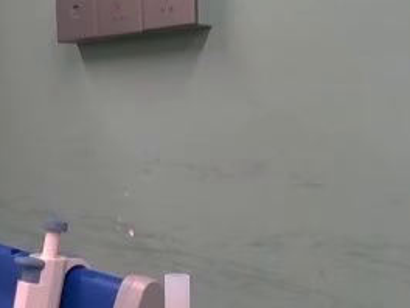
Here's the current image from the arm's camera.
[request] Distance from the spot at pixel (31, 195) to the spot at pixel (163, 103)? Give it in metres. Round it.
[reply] 0.33 metres
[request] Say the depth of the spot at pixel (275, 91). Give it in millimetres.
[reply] 754 millimetres
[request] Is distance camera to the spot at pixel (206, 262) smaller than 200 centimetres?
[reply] yep
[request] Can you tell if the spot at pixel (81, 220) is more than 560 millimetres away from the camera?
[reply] yep
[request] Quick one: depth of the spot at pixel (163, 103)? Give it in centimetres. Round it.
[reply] 85 centimetres
